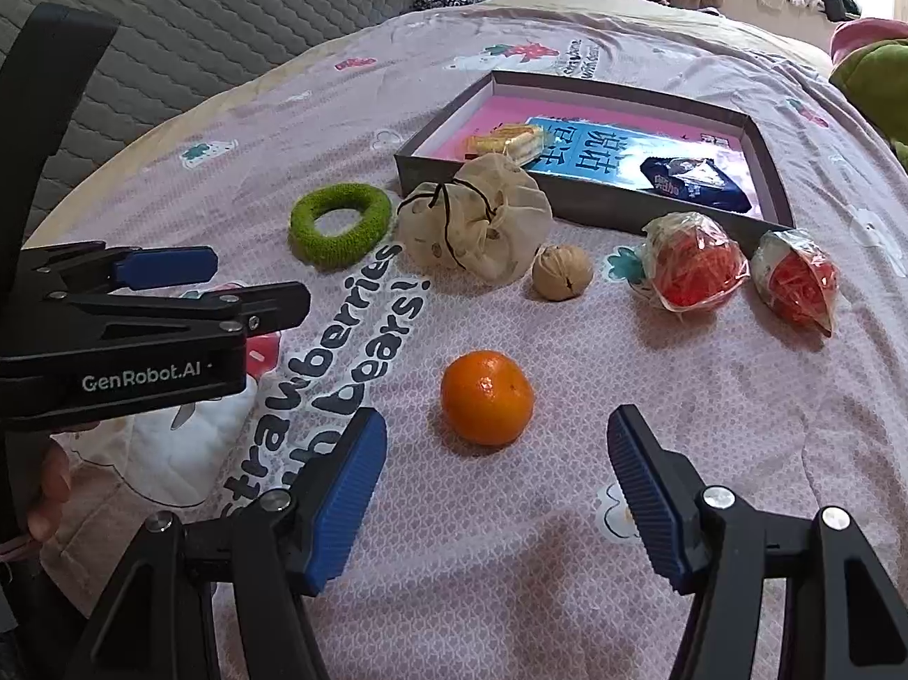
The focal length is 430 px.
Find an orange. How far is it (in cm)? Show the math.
Position in the image: (486, 392)
Opposite edges: (465, 354), (509, 443)
Apparent size = √((509 − 465)² + (443 − 354)²) = 99 px
Physical size ≈ 3.9 cm
Depth = focal length × physical size / apparent size = 430 × 3.9 / 99 = 16.9 cm
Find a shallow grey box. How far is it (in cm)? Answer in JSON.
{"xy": [579, 200], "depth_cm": 28.1}
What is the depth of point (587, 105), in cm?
43.0
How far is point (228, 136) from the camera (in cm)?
41.0
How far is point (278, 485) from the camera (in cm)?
15.8
